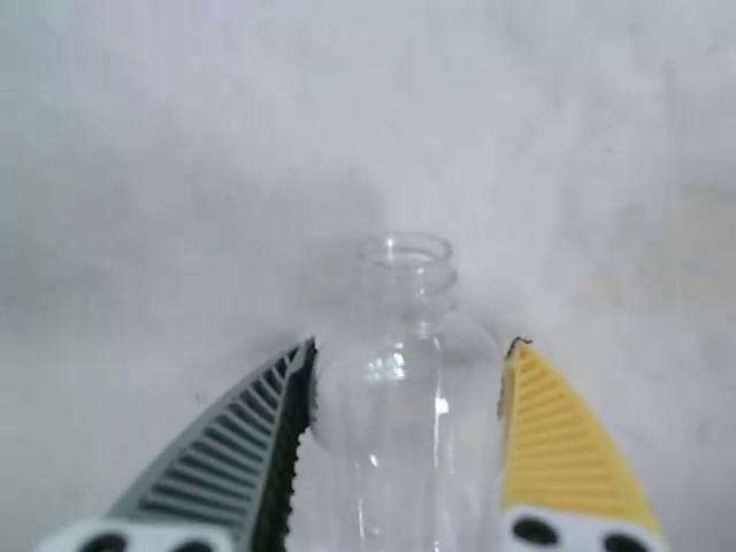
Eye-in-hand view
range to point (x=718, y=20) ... 106mm
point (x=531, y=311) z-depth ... 133mm
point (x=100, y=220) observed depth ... 124mm
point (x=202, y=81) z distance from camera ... 111mm
